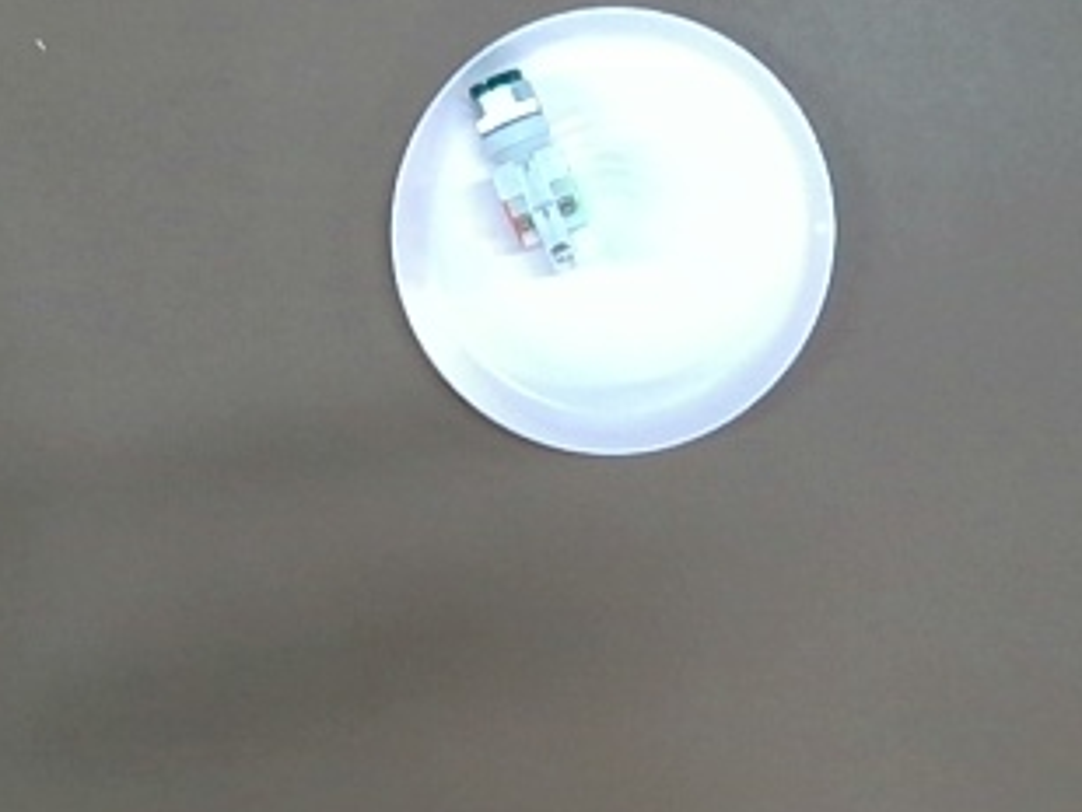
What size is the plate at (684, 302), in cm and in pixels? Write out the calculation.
True size ≈ 18.4 cm
Opposite edges: (614, 8), (614, 453)
Size in the image = 453 - 8 = 445 px
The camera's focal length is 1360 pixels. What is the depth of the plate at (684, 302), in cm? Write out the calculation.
Depth = focal length × true size / size in the image = 1360 × 18.4 / 445 = 56.2 cm
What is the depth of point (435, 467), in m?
0.60
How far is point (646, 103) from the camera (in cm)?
56.6
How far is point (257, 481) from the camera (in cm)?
60.0
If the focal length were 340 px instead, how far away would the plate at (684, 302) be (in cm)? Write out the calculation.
Depth = focal length × true size / size in the image = 340 × 18.4 / 445 = 14.1 cm
